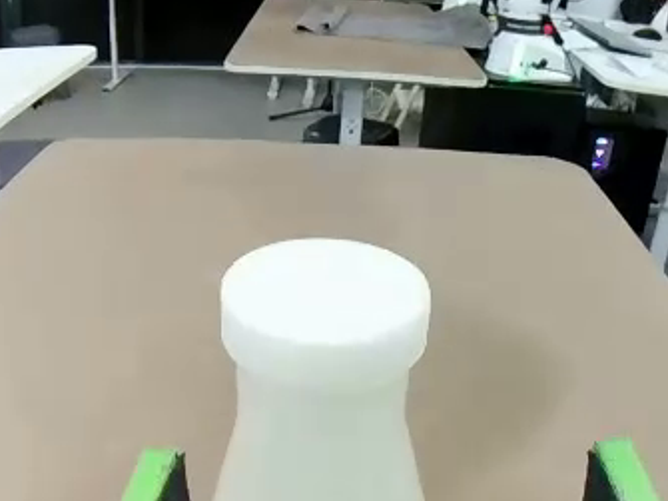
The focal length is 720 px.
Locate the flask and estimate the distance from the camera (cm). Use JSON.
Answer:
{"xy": [324, 500], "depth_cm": 17.4}

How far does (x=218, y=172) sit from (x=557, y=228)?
32.6 cm

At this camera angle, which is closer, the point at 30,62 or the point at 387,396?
the point at 387,396

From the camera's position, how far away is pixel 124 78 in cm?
448.2

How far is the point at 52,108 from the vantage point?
3.90 meters

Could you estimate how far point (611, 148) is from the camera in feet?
8.63

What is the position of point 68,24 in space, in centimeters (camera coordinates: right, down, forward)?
(-185.6, -155.6, 462.2)

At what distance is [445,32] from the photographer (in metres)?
2.06

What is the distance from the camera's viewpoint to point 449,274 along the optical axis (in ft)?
1.76

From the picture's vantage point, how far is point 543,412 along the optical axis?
1.298ft

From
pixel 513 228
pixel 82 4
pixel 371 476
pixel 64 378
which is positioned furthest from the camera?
pixel 82 4

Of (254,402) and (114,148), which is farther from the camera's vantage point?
(114,148)

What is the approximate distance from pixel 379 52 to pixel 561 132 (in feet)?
1.99

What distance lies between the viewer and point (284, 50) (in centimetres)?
174.8

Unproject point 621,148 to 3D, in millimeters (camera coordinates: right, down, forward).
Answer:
(1109, -400, 2629)

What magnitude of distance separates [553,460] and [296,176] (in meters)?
0.41

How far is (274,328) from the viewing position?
0.519 feet

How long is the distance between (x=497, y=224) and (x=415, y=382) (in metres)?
0.24
